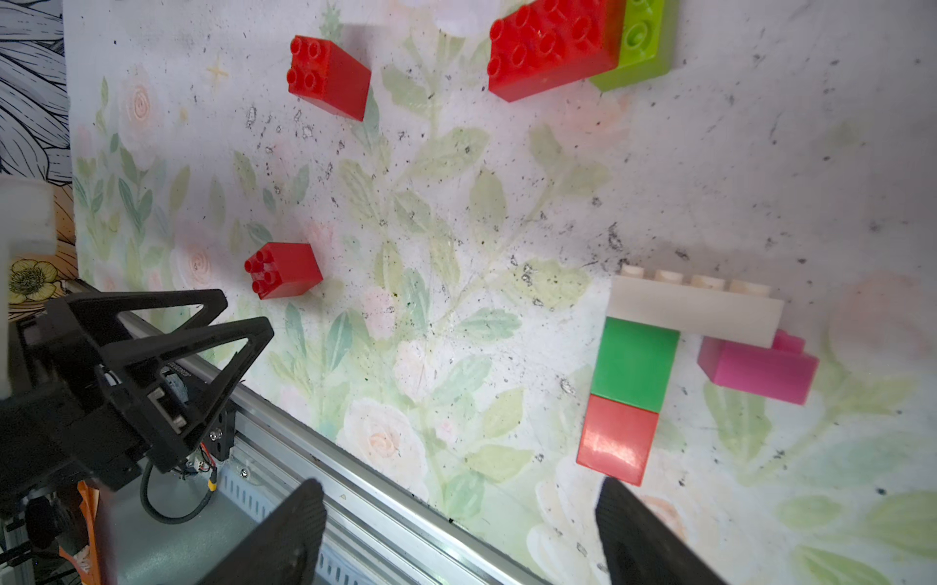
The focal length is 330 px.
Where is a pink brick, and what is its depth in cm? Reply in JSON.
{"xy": [772, 372], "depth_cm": 13.6}
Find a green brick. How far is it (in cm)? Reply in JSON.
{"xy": [639, 348], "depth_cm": 15.6}
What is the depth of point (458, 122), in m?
0.21
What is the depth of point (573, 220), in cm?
18.9
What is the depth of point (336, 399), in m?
0.29
